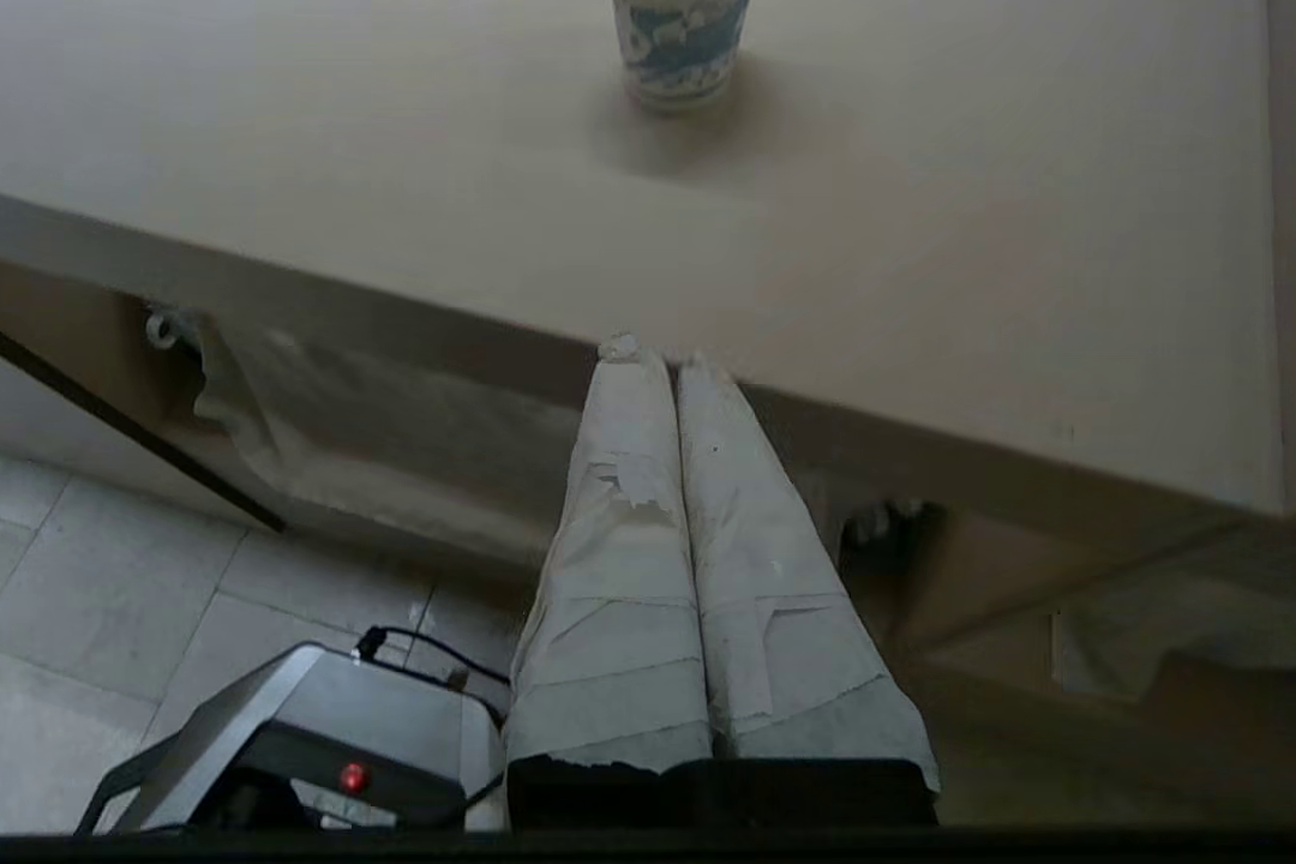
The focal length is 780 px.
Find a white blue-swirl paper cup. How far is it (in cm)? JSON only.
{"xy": [678, 34], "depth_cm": 32.8}
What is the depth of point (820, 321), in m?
0.32
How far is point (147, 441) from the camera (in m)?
0.85
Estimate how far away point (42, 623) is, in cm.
121.2
